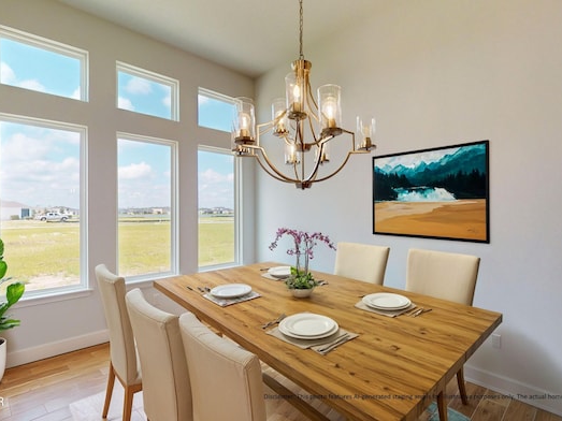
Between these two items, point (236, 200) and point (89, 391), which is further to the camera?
point (236, 200)

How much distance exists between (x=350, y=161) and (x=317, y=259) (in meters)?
1.26

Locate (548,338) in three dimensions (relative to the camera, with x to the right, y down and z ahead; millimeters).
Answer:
(1884, 908, 2095)

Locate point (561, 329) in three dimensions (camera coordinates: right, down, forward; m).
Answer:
(1.93, 0.82, 2.05)

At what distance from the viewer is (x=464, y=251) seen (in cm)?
245

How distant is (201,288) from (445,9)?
311cm

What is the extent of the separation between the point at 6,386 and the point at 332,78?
429 cm

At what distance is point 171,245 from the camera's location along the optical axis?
3618mm

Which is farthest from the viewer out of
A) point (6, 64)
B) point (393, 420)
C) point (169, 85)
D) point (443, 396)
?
point (169, 85)

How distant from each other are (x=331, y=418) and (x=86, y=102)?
3.60 meters

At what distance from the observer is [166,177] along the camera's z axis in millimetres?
3576

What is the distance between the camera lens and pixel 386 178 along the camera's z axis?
292 cm

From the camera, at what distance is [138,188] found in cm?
335

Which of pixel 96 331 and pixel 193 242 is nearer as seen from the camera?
pixel 96 331

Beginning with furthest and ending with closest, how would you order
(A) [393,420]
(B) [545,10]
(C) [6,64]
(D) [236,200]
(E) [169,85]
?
(D) [236,200], (E) [169,85], (C) [6,64], (B) [545,10], (A) [393,420]

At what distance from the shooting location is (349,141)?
10.8 ft

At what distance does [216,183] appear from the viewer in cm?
411

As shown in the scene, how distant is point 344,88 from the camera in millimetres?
3281

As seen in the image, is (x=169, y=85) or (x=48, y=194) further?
(x=169, y=85)

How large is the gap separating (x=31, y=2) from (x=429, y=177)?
406cm

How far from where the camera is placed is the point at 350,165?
3.22 m

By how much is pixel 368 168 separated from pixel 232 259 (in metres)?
2.39

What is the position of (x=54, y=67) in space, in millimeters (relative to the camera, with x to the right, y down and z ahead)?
(-2312, -1460, 2783)
